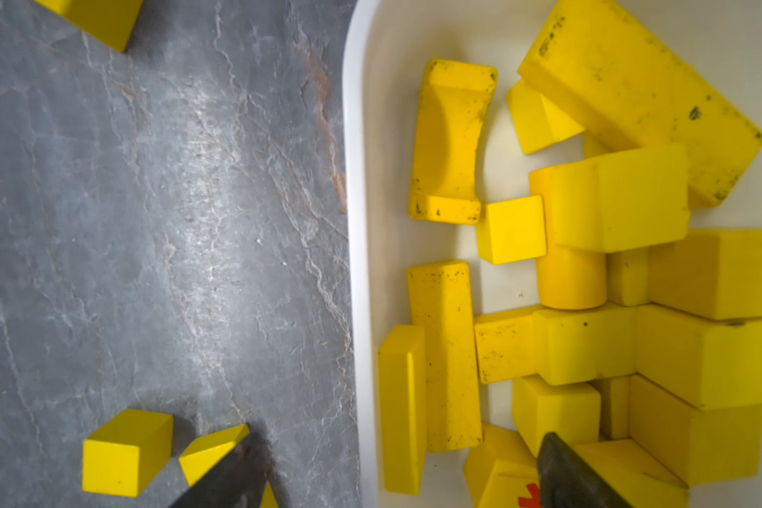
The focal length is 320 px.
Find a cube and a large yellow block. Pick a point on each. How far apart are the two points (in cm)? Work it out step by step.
Cube: pixel (512, 224), depth ≈ 13.6 cm
Large yellow block: pixel (458, 85), depth ≈ 12.4 cm
Difference in the image plane ≈ 5.5 cm
Depth difference = 13.6 - 12.4 = 1.2 cm
Straight-line distance = √(difference in the image plane² + depth difference²) = √(5.5² + 1.2²) = 5.6 cm
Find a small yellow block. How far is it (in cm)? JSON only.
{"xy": [127, 450], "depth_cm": 14.7}
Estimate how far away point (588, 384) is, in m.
0.150
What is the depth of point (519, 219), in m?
0.136
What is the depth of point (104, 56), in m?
0.143
